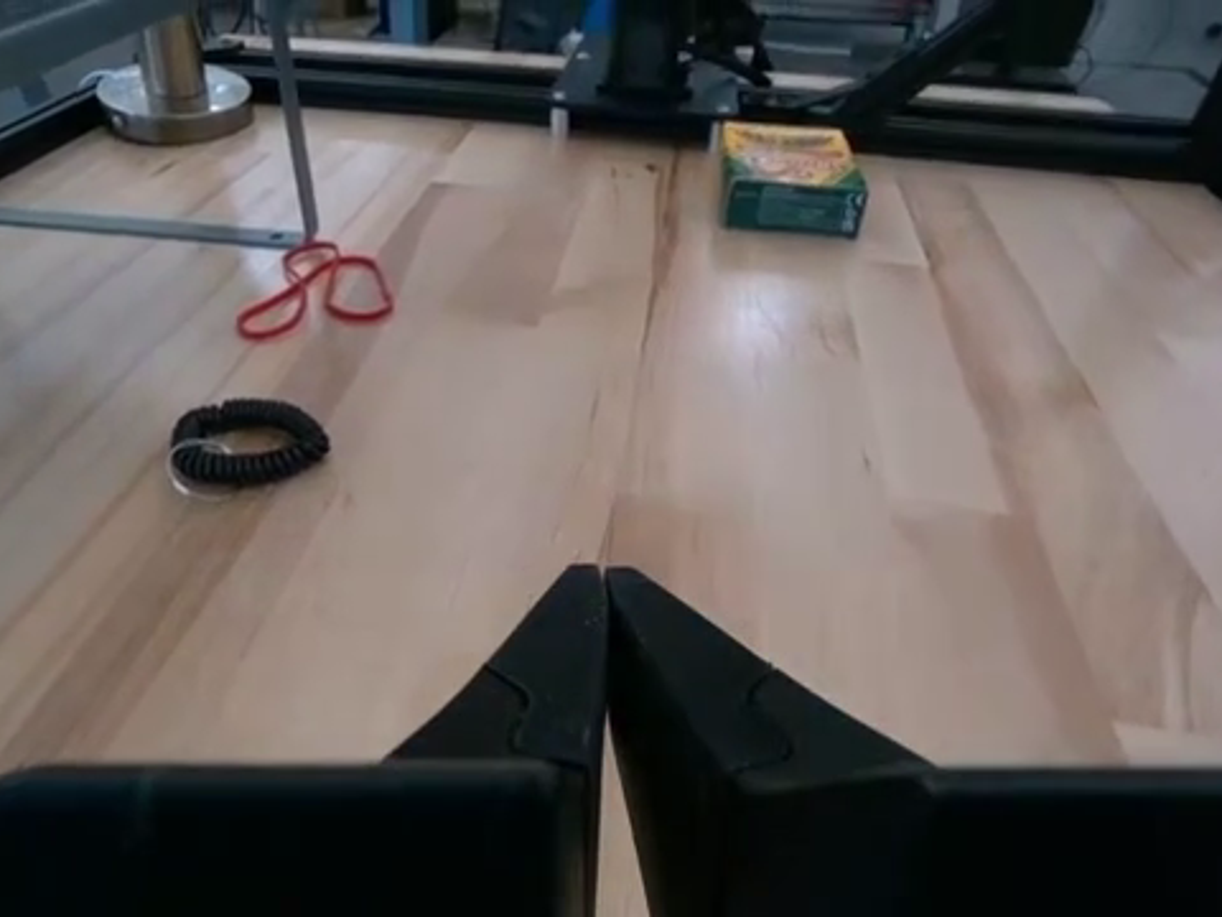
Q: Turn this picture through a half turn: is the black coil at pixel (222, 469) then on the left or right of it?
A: right
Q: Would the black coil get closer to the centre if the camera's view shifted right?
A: no
